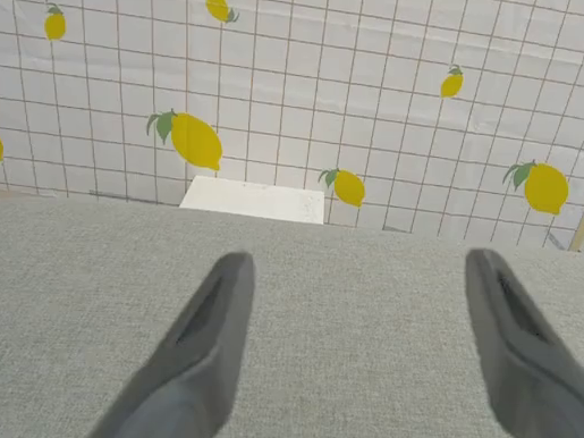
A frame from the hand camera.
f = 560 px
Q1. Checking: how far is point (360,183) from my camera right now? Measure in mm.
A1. 939

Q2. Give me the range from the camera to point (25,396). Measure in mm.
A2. 258

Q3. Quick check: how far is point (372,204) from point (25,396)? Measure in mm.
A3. 755

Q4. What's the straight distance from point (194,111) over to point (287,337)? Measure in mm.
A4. 660

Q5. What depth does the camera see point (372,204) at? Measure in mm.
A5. 958

